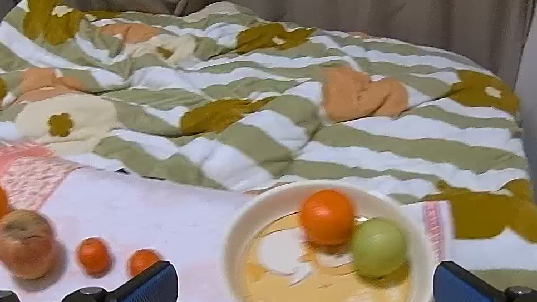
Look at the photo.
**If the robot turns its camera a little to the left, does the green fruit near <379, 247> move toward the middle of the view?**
no

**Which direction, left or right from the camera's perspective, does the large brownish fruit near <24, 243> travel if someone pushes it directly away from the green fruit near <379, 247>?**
left

